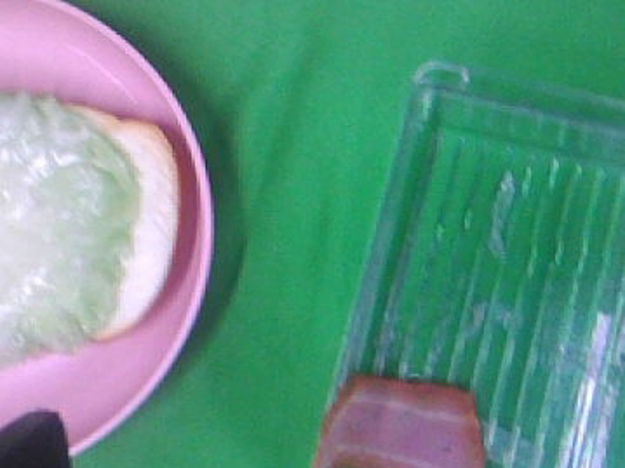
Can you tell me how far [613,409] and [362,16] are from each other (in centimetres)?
20.8

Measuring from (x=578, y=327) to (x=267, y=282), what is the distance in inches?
5.49

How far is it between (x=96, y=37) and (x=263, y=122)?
77mm

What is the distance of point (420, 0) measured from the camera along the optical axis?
0.39 meters

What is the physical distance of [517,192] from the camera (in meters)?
0.38

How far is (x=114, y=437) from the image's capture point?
386 mm

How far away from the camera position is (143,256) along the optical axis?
0.36 metres

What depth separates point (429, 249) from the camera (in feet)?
1.26

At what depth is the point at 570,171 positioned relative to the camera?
15.07 inches

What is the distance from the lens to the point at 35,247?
36.3cm

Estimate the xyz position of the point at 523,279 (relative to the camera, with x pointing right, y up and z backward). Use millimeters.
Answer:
(94, -20, -381)

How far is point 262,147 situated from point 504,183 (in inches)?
4.30

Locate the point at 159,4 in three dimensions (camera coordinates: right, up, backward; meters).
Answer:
(-0.067, 0.102, -0.396)

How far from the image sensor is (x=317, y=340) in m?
0.38

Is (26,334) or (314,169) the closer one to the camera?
(26,334)

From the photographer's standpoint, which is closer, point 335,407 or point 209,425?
point 335,407

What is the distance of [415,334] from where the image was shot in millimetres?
381

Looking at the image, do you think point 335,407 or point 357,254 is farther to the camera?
point 357,254

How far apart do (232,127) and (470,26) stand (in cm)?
11.7

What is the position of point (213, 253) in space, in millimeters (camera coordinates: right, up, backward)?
(-43, -8, -388)

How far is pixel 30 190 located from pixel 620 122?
25.5 centimetres
